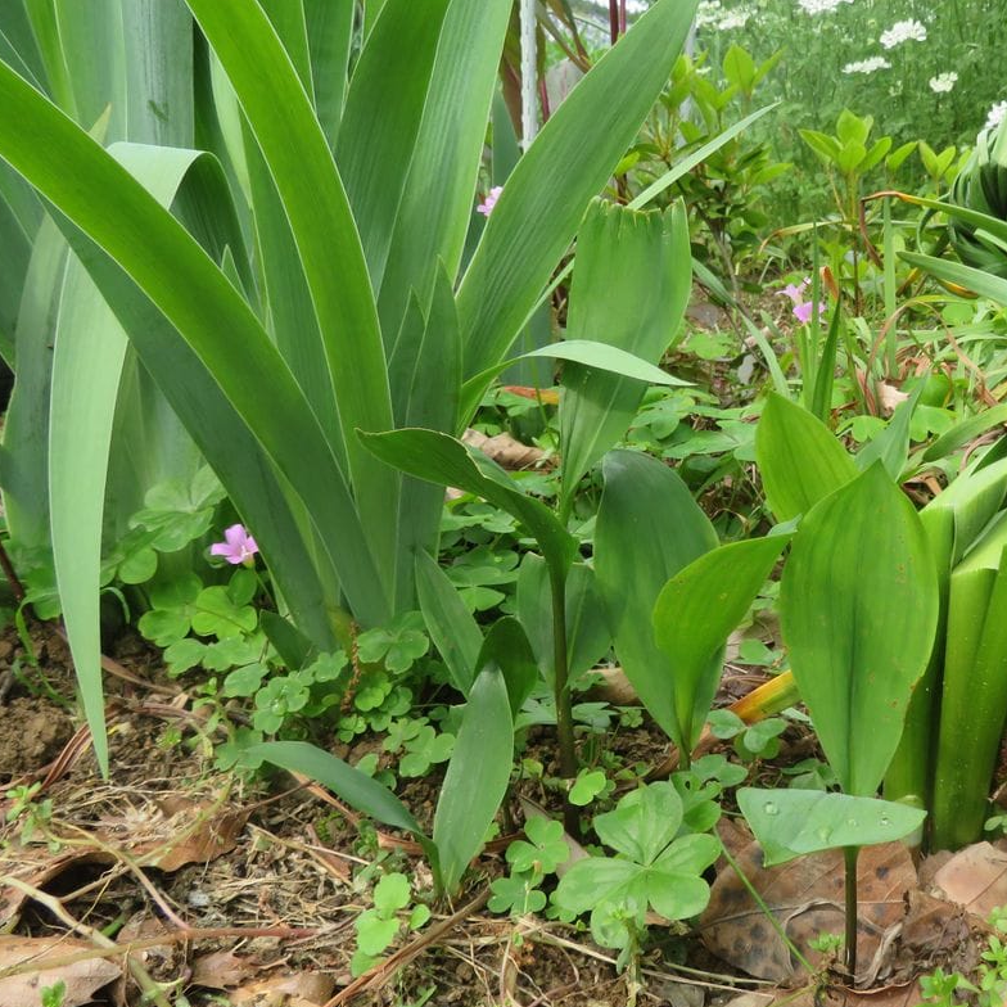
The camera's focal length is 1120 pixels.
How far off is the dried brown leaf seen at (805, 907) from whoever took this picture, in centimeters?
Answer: 48.2 cm
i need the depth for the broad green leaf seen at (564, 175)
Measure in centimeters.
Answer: 57.1 cm
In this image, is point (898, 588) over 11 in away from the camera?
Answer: Yes
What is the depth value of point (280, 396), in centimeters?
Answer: 51.2 cm
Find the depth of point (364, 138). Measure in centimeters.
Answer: 55.1 cm
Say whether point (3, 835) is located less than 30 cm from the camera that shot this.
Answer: No
